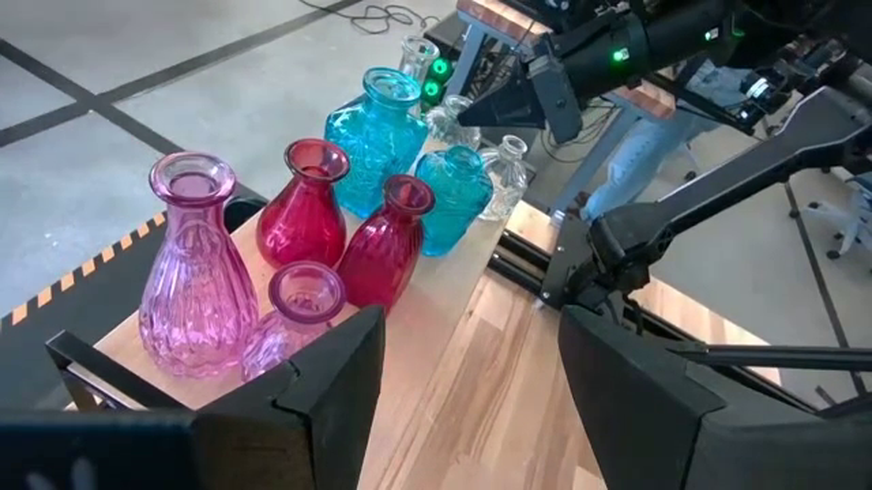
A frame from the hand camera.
Image-space vertical direction needed to move the blue vase seen at (374, 129) onto the pink vase seen at (198, 308): up or down?
=> down
Seen in this image, does the blue vase seen at (374, 129) lie left or right of the gripper?
=> left
With the gripper held still, would the ribbed red vase seen at (376, 267) need to move right to line up with it?
=> yes
